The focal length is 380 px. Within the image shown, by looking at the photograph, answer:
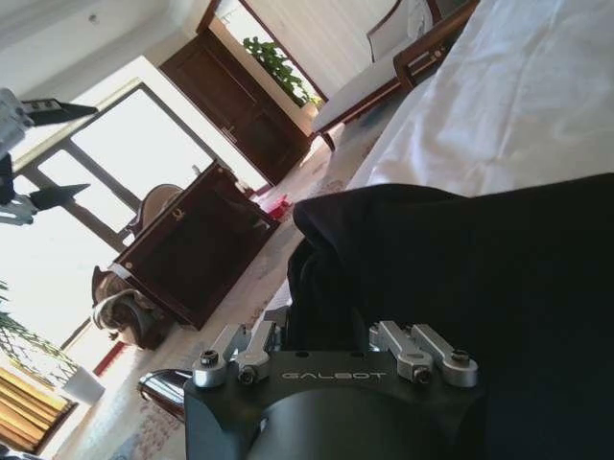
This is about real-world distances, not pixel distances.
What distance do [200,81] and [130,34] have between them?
0.922 metres

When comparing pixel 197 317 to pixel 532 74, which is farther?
pixel 197 317

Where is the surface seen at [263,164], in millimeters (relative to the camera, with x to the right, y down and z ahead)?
(-531, -907, 5015)

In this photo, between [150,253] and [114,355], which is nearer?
[150,253]

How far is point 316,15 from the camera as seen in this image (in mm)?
3859

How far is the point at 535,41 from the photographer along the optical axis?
518 millimetres

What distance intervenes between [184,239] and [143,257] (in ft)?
1.280

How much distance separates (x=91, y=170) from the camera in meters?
4.554

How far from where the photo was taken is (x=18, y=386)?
333.6cm

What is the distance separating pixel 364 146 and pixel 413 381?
10.835ft

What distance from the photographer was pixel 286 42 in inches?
168.86

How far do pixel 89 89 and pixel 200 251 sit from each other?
2.448 metres

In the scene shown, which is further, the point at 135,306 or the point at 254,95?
the point at 254,95

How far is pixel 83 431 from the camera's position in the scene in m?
3.076

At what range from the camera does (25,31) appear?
2968 millimetres

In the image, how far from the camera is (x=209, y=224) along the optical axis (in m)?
3.329

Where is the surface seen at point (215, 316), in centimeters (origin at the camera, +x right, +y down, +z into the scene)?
(-67.9, 65.5, 290.4)

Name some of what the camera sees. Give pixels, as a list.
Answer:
- T-shirt (460, 267)
